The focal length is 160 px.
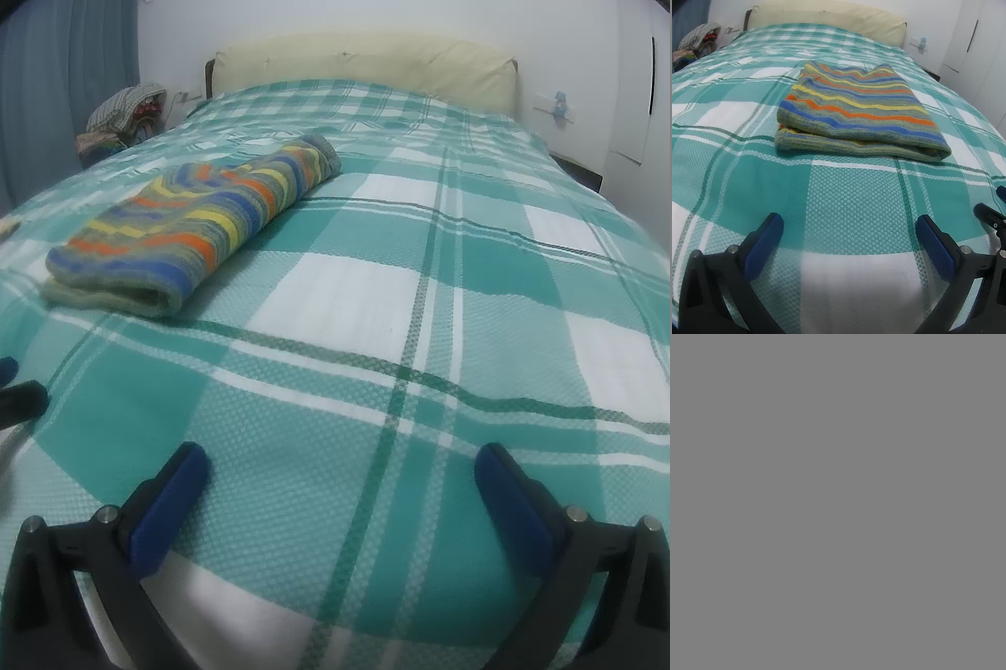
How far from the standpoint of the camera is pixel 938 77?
4.065ft

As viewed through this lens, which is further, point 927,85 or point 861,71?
point 927,85

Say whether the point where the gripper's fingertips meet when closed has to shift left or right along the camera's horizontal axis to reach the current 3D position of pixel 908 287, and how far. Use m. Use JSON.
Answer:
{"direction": "right", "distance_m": 0.037}

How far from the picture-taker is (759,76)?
250mm

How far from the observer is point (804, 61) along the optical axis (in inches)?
13.61

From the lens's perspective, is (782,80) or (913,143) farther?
(782,80)

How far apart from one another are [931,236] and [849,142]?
0.11 m

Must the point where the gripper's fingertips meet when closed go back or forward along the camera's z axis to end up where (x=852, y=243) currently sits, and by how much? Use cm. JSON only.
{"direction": "back", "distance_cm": 3.4}

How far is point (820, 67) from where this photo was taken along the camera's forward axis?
254 mm

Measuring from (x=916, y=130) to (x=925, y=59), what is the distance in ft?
6.54

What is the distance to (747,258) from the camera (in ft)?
0.19

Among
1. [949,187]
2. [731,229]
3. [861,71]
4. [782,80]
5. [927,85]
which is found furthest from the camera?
[927,85]

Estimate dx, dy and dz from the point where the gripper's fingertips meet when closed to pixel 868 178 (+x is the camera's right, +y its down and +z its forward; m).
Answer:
(0.017, -0.028, 0.004)

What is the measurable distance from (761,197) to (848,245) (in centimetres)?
7.0

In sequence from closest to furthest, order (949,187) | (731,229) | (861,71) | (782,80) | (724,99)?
1. (731,229)
2. (949,187)
3. (724,99)
4. (782,80)
5. (861,71)

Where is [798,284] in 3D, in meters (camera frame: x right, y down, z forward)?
(-0.025, 0.070, 0.074)

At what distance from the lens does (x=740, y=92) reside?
0.652 feet

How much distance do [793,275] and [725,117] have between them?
0.19 metres

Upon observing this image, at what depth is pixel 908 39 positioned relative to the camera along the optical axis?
1232 millimetres

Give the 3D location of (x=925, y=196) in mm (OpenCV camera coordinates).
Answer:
(79, 27, 130)

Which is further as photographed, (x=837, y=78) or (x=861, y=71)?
(x=861, y=71)

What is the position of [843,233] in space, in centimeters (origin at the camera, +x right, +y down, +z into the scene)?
(0.3, 4.5, 10.0)

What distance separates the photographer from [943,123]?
0.800 feet

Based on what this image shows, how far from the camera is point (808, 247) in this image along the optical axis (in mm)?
91

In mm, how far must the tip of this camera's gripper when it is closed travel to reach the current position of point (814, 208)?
33

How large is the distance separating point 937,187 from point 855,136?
0.10 meters

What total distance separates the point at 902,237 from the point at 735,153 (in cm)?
15.3
